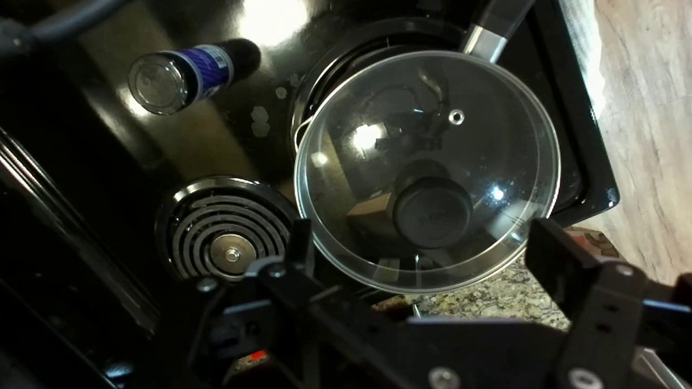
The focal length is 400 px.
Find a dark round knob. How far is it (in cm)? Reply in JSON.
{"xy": [433, 207], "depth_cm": 26.0}
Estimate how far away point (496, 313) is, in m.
0.541
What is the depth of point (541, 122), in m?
0.293
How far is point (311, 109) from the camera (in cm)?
39.3
